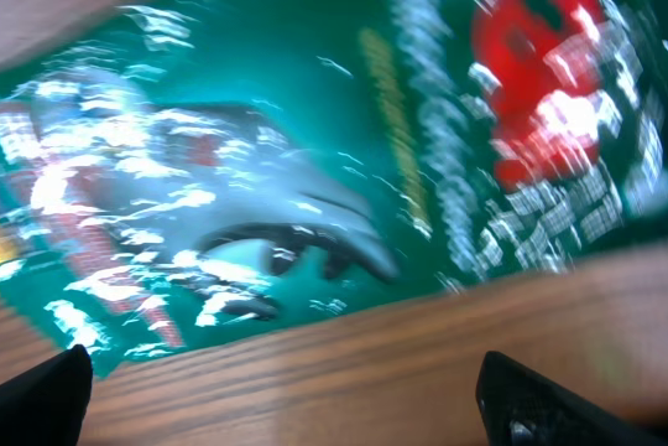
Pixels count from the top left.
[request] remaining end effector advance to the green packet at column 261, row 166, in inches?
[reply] About 2.4 inches
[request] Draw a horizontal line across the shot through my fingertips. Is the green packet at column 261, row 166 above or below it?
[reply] Above
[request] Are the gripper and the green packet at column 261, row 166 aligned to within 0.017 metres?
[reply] No
